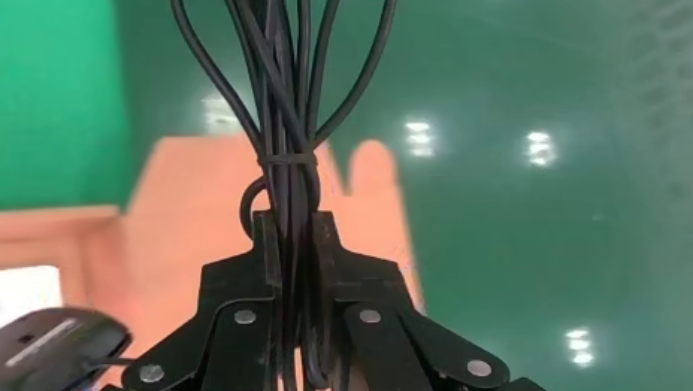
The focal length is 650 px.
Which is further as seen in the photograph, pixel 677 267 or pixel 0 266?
pixel 677 267

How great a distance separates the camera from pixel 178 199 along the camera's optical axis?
0.399 metres

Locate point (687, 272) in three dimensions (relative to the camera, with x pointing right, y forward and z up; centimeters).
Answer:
(43.7, 90.8, -10.2)

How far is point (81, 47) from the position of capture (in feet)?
1.472

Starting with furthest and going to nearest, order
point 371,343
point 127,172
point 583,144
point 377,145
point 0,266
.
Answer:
point 583,144, point 377,145, point 127,172, point 0,266, point 371,343

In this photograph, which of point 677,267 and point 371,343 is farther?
point 677,267

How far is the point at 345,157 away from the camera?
58.4 centimetres

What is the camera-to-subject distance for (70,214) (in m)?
0.376

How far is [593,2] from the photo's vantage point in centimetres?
92.6

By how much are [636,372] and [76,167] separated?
26.52 inches

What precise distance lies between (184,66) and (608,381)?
1.883 ft

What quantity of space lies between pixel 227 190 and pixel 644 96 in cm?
71.8

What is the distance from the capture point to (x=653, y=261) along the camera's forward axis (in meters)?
0.865

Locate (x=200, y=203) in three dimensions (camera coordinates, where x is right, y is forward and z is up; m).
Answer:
(-0.093, 0.408, -0.005)

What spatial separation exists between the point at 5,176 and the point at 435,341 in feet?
1.186

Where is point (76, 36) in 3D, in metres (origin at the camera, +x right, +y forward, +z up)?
(-0.192, 0.448, 0.114)

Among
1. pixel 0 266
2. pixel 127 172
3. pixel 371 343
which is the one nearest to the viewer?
pixel 371 343

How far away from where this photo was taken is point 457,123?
2.328ft

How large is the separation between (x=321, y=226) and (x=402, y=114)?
53.0 cm

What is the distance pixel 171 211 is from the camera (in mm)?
394

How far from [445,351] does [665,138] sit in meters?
0.946

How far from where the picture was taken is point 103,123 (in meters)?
0.446

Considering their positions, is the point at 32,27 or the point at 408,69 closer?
the point at 32,27
